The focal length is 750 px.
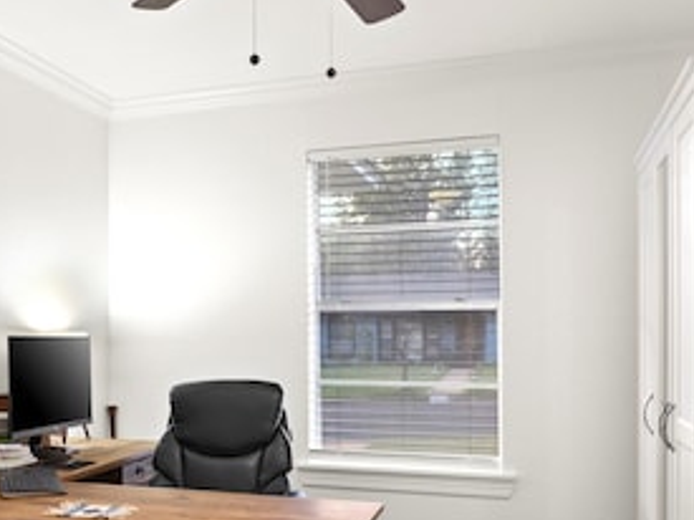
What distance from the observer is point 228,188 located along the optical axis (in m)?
4.27

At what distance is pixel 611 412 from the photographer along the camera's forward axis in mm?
3719

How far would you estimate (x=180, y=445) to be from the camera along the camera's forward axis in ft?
9.51

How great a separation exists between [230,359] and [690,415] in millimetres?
2465

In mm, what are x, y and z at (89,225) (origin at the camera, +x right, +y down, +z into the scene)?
(-1477, -195, 4181)

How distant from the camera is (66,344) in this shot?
130 inches

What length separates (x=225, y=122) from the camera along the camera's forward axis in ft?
14.1

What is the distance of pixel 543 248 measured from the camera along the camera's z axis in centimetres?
388

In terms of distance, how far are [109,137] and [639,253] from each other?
2911 mm

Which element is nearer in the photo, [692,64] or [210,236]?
[692,64]

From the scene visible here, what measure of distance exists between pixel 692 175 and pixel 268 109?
2417mm

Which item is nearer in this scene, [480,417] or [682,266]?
[682,266]

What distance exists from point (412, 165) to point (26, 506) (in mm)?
2664

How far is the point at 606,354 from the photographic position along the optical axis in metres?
3.76

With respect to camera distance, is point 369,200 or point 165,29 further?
point 369,200

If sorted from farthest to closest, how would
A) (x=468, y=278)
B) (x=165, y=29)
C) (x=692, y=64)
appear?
1. (x=468, y=278)
2. (x=165, y=29)
3. (x=692, y=64)

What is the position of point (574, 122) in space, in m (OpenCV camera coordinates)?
(1.04, -0.63, 3.89)

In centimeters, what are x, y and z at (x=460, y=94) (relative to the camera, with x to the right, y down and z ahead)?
(53, -80, 402)

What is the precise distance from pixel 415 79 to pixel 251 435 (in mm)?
2103

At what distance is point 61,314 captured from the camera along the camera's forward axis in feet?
12.6

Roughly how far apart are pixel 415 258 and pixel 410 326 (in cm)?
36

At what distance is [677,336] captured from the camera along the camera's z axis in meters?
2.55

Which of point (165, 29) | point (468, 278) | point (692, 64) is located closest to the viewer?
point (692, 64)
